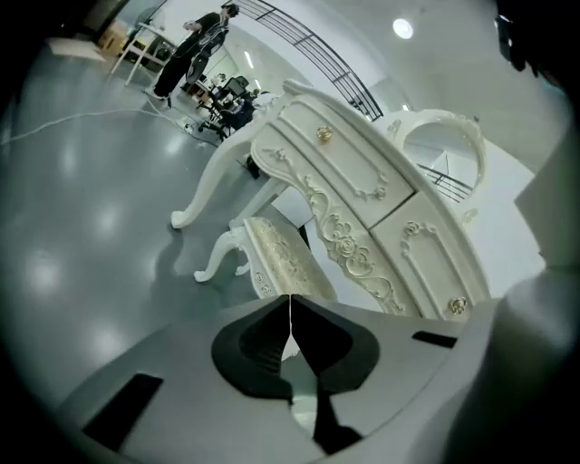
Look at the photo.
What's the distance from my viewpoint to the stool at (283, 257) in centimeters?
32.9 centimetres
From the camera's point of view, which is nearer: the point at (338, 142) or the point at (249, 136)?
the point at (338, 142)
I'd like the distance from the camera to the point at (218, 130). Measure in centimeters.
169.1 centimetres
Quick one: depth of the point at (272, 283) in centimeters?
30.5 centimetres
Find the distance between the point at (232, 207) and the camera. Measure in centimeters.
103.7 centimetres
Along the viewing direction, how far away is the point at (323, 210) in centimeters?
26.8 centimetres
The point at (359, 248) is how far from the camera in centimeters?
23.7 centimetres
